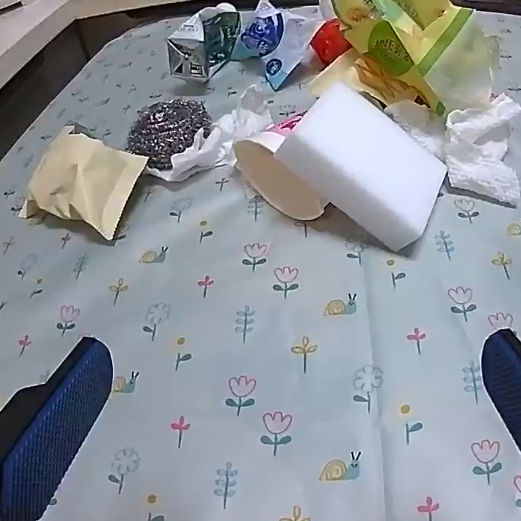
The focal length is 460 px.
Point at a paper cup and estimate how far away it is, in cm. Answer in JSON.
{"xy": [281, 188], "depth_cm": 31.2}
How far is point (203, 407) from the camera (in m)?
0.224
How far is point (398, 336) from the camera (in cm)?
24.3
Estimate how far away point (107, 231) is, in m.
0.312
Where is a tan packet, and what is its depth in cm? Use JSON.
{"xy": [84, 178], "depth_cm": 31.5}
